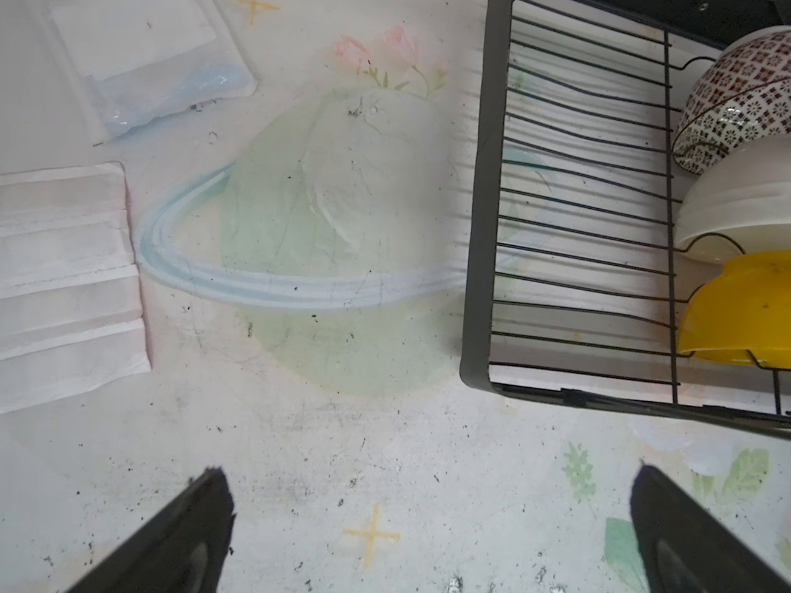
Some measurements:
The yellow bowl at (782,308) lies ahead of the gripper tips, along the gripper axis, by 12 centimeters.
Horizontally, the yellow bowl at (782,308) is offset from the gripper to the right.
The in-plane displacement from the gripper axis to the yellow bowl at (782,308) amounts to 19 centimeters right and 3 centimeters down.
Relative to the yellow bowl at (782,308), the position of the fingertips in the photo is lower.
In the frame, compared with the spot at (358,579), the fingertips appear higher.
